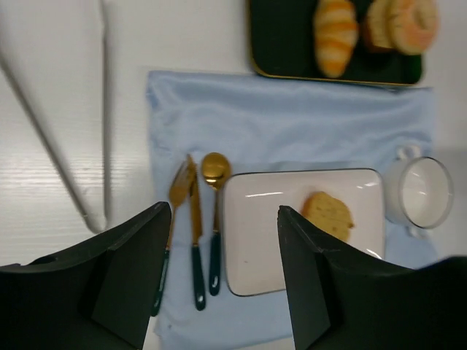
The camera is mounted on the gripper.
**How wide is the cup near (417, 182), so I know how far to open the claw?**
Best guess: 11.6 centimetres.

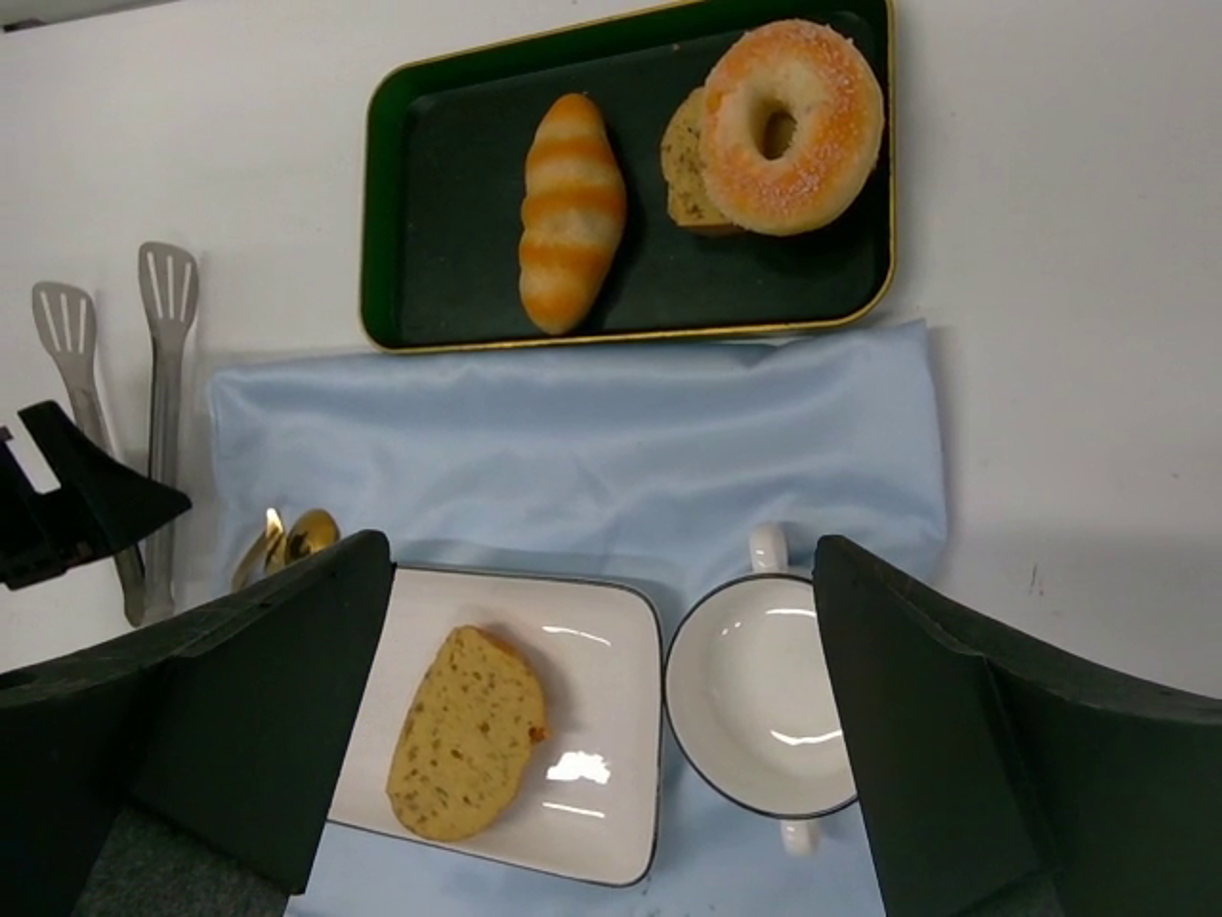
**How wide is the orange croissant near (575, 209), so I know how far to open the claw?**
Best guess: 5.7 centimetres.

